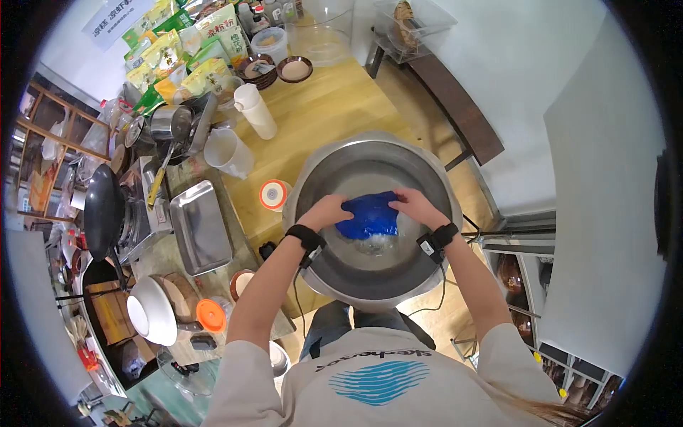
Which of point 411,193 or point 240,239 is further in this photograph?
point 240,239

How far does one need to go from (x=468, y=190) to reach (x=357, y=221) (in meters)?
1.18

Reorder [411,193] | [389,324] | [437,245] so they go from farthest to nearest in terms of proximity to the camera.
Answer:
1. [389,324]
2. [411,193]
3. [437,245]

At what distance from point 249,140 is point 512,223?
1.55 meters

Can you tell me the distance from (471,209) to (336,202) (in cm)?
126.1

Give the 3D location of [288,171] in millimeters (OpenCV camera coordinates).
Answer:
(-148, -103, 634)

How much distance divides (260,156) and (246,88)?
0.24m

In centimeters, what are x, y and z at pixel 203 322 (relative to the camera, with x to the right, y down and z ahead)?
(-38.7, 33.3, 47.0)

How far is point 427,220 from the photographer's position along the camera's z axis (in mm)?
411

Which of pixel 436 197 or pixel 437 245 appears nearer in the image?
pixel 437 245

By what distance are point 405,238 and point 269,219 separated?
390mm

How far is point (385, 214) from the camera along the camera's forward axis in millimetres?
510

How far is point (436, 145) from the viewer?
1.33 metres

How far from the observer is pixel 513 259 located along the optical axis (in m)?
0.99

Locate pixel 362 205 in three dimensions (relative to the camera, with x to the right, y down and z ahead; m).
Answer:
(0.052, -0.001, 0.482)

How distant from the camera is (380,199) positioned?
47.2 cm

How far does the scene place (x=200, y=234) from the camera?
28.86 inches

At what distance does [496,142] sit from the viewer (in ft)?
3.03

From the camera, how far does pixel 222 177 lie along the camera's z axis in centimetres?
60.9

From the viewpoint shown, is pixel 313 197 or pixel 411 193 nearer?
pixel 411 193

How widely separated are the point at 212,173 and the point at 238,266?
0.30 meters

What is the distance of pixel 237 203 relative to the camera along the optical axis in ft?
1.99

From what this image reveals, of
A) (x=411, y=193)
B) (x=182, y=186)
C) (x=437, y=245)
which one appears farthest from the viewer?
(x=182, y=186)
